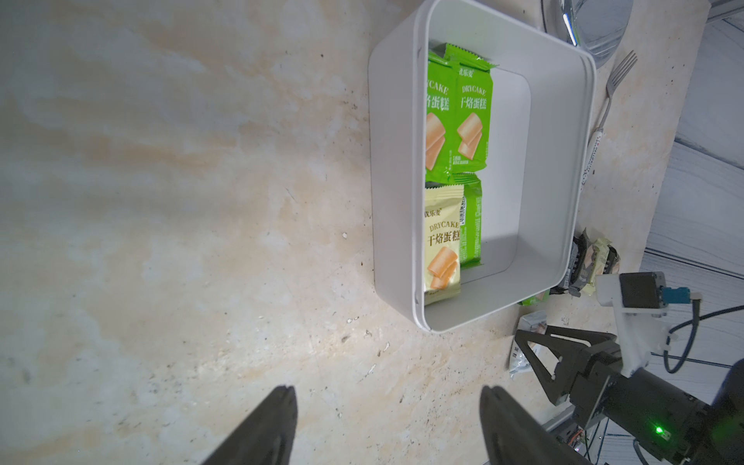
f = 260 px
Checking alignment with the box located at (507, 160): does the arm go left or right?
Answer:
My answer: right.
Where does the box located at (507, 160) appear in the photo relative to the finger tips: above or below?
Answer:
In the photo, the box located at (507, 160) is above the finger tips.
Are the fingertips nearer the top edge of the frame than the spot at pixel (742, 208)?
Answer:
No.
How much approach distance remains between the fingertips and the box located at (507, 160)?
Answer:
7.9in in the pointing direction.
